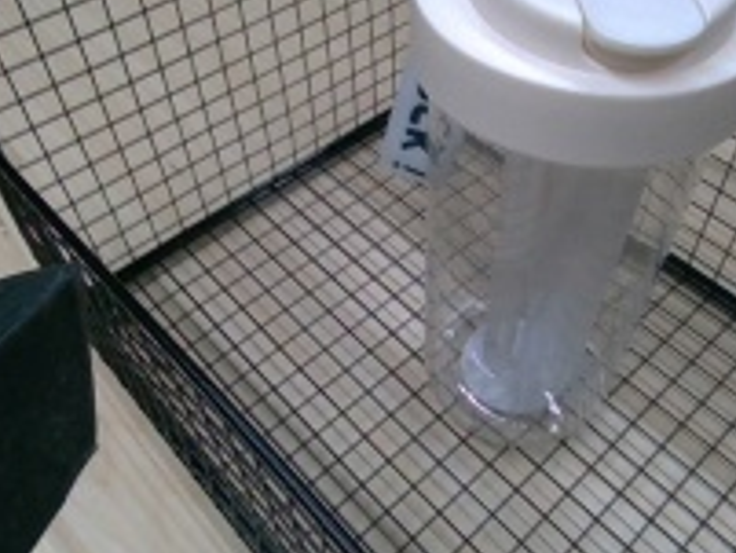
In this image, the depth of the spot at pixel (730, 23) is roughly 16cm.
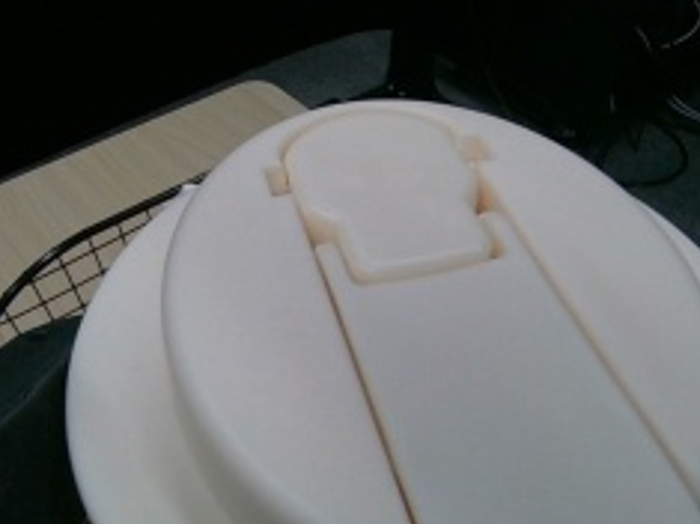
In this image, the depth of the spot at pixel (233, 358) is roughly 6cm.
